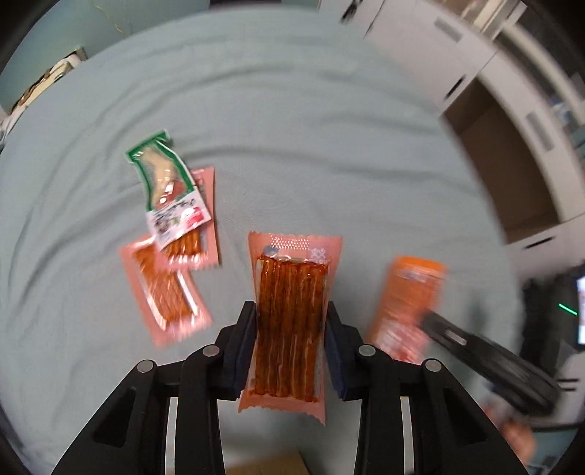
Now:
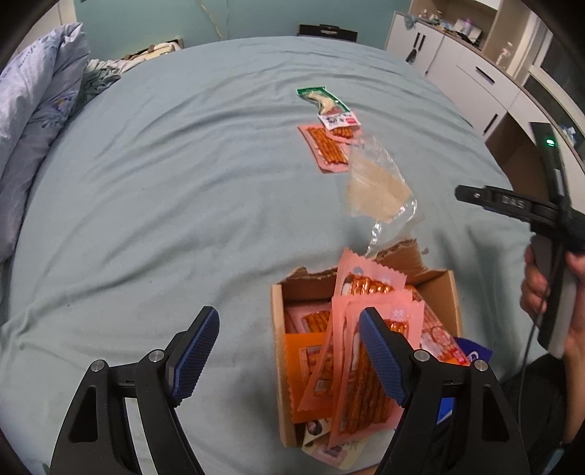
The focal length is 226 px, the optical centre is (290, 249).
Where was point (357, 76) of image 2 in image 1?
[239, 71]
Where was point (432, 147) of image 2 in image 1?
[358, 202]
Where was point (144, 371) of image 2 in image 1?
on the gripper
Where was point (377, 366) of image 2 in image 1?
on the gripper
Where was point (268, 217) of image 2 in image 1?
hidden
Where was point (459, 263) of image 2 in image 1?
hidden
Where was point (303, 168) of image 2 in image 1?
[138, 343]
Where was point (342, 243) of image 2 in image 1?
hidden
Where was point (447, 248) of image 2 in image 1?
hidden
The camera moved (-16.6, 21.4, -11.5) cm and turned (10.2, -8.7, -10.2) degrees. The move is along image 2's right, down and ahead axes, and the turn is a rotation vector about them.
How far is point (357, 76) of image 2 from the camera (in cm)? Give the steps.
Same point in image 1: (239, 71)
Lens distortion: too large to triangulate
Depth by eye ≈ 45.0 cm
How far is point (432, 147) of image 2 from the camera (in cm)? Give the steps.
Same point in image 1: (358, 202)
Lens distortion: too large to triangulate
Depth by eye ≈ 35.8 cm
